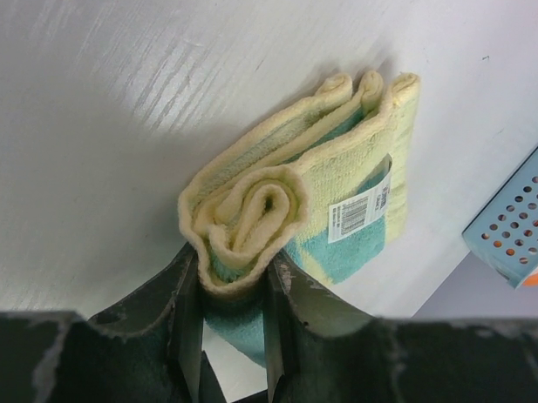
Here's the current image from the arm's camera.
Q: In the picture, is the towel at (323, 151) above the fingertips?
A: yes
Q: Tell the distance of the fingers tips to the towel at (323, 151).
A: 4.9 cm
